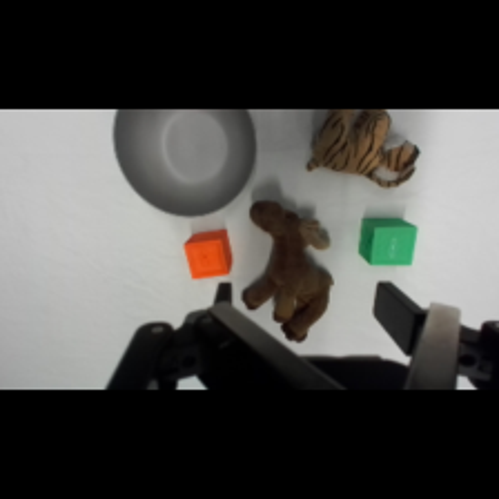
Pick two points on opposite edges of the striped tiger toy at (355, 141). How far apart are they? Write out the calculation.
Real size ~ 12.3 cm
Opposite edges: (320, 134), (417, 155)
Apparent size = sqrt((417 - 320)**2 + (155 - 134)**2) = 99 px
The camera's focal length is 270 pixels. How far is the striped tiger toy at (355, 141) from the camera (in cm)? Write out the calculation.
Distance from the camera = focal length * real size / apparent size = 270 * 12.3 / 99 = 33.5 cm
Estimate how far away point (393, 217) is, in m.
0.400
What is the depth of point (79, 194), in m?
0.414
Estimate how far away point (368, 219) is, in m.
0.400
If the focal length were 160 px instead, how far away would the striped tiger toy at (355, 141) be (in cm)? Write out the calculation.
Distance from the camera = focal length * real size / apparent size = 160 * 12.3 / 99 = 19.9 cm
